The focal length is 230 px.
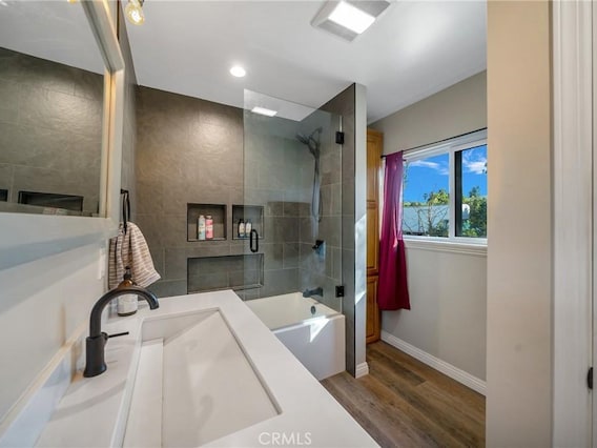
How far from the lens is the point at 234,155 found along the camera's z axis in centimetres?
251

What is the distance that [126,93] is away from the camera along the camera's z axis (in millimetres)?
1318

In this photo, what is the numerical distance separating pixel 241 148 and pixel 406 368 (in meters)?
2.71

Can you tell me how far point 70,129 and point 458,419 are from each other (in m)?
2.52

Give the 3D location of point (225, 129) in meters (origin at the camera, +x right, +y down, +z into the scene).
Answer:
(-0.80, -1.02, 2.47)

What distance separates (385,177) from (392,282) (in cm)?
110

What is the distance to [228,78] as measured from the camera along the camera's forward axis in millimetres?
1955

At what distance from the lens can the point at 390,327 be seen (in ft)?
8.44

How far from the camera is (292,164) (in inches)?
99.8

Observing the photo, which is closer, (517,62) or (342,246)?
(517,62)

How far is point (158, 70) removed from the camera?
1.81 m

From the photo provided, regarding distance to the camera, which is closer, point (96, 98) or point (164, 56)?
point (96, 98)

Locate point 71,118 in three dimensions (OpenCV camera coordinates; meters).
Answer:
(-0.60, -0.28, 0.57)

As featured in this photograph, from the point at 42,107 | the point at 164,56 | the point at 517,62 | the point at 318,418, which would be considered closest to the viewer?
the point at 42,107

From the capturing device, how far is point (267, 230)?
2.61 metres

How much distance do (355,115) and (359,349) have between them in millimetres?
2069

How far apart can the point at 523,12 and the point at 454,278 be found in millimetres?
1843

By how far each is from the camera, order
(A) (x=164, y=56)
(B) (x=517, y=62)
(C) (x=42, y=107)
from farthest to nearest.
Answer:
(A) (x=164, y=56) → (B) (x=517, y=62) → (C) (x=42, y=107)

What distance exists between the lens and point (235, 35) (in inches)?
58.0

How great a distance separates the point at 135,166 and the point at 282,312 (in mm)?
2007

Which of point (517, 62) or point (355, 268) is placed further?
point (355, 268)

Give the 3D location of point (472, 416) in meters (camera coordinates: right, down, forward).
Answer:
(1.17, 1.31, 1.65)

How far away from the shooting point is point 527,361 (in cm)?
71
